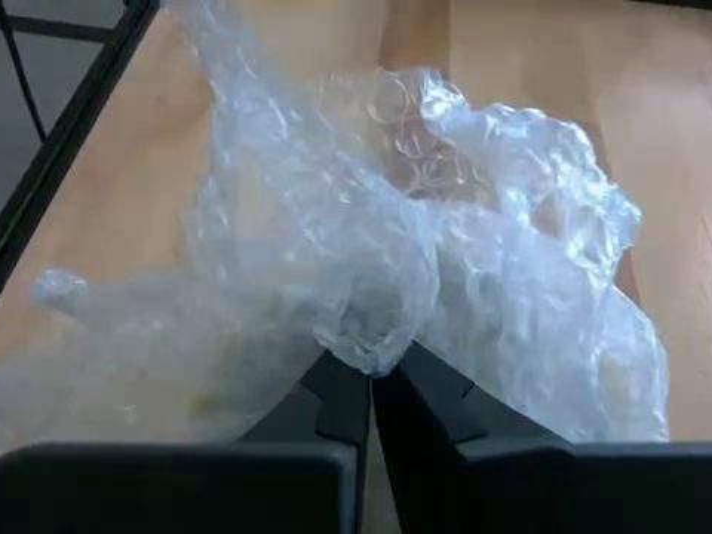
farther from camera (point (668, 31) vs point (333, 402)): point (668, 31)
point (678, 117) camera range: 11 inches
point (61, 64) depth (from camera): 50 inches
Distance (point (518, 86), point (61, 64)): 55 inches
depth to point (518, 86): 11 inches
